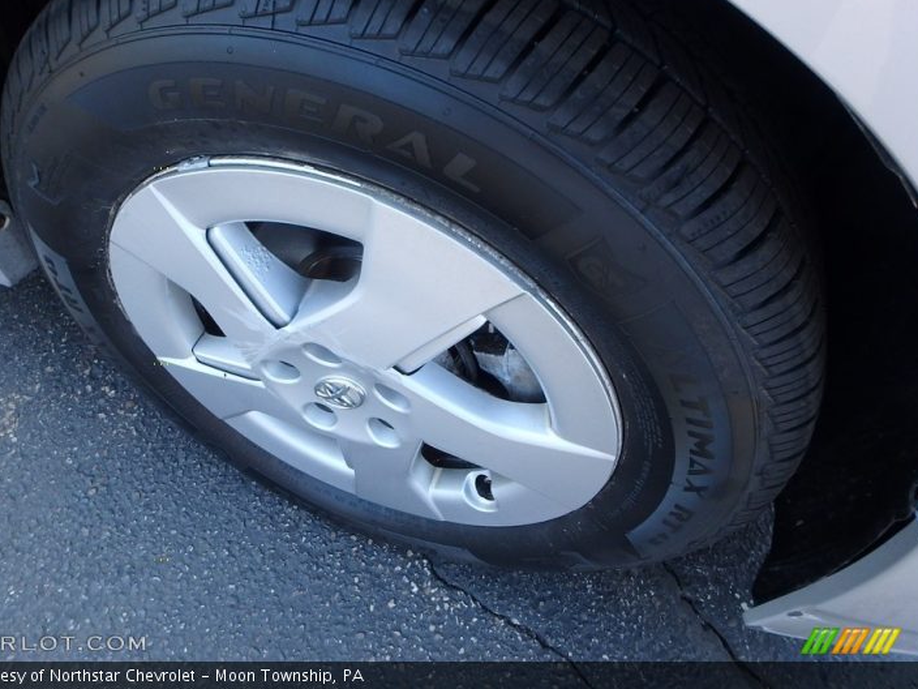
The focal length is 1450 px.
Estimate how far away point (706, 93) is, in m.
0.96
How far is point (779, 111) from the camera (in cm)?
105.3
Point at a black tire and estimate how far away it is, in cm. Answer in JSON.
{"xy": [485, 157], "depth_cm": 94.5}
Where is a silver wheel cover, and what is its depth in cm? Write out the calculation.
Location: (364, 345)
Edge pixels: (118, 212), (607, 474)
Size in pixels = √((607 − 118)² + (474 − 212)²) = 555 px
Actual size ≈ 43.1 cm
Depth = focal length × actual size / size in pixels = 1450 × 43.1 / 555 = 112.6 cm
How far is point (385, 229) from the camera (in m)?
1.01
